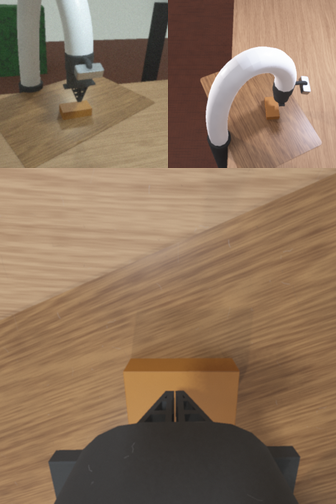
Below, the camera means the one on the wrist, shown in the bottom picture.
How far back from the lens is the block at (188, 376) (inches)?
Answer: Maybe 6.2 in.
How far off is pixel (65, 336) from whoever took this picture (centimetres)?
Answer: Its depth is about 18.3 cm.
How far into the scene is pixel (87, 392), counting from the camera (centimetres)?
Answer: About 19.9 cm from the camera.
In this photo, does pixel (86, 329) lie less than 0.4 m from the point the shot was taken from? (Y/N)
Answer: Y
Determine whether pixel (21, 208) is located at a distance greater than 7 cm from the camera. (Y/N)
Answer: Y
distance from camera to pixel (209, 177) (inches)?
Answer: I'd estimate 5.6 in.
